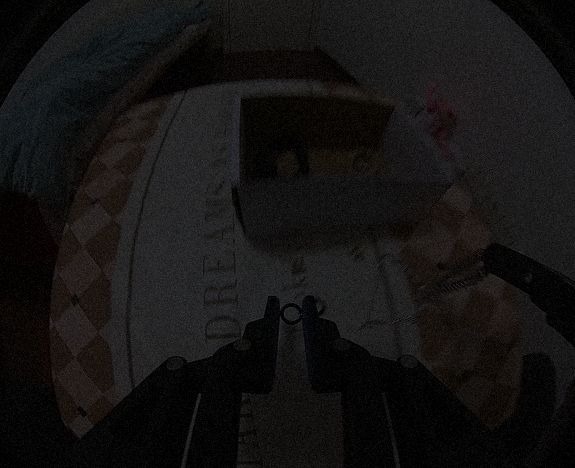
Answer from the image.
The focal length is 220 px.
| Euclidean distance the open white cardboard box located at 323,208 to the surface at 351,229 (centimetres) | 5 |
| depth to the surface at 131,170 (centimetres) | 21 |
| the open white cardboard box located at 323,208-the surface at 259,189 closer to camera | surface at 259,189 |
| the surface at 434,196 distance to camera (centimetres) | 16 |
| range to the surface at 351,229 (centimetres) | 20 |
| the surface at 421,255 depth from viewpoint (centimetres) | 19 |
